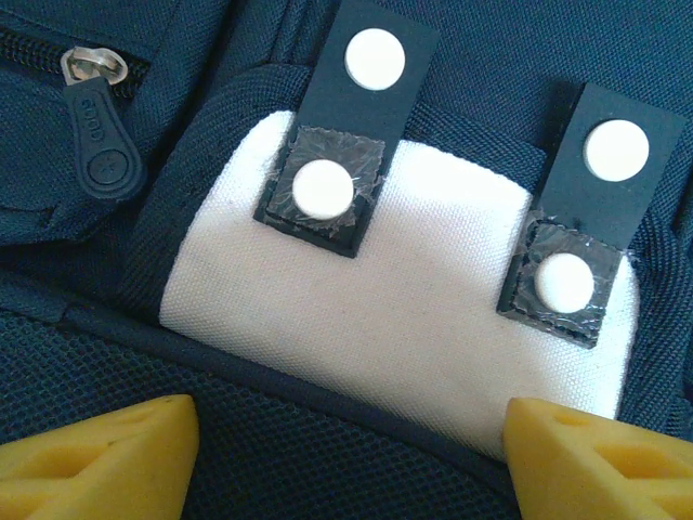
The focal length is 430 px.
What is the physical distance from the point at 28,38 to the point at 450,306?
119mm

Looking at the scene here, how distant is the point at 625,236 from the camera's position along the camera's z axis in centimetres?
10.1

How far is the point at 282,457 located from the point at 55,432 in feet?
0.14

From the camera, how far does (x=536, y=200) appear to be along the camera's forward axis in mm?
102

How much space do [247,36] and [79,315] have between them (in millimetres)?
77

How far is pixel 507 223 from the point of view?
10.3cm

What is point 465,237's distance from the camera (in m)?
0.10

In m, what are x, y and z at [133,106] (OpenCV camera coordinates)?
(-0.050, -0.037, 0.100)

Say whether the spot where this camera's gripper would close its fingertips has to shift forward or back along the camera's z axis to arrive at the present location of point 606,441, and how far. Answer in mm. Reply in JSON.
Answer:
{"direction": "back", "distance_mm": 23}

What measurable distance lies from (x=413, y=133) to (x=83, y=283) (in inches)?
3.39

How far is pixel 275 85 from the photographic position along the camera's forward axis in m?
0.10

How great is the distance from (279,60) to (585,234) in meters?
0.09

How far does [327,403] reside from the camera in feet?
0.30

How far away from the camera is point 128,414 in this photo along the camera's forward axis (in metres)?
0.08

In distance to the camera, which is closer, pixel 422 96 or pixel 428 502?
pixel 428 502

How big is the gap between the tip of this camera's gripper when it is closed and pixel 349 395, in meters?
0.005

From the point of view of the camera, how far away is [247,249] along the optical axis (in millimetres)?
97

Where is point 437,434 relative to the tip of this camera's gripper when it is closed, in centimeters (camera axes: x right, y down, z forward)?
(1.9, 0.4, 0.1)

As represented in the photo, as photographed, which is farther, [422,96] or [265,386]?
[422,96]

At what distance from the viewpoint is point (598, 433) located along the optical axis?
0.07 metres

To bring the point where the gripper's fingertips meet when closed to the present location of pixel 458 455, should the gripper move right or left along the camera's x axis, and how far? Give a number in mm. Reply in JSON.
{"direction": "right", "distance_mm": 23}

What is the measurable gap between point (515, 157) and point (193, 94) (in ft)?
0.27

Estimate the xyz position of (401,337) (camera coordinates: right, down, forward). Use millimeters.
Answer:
(13, 17, 97)

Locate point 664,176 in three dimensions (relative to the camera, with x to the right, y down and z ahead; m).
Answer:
(0.081, -0.022, 0.107)
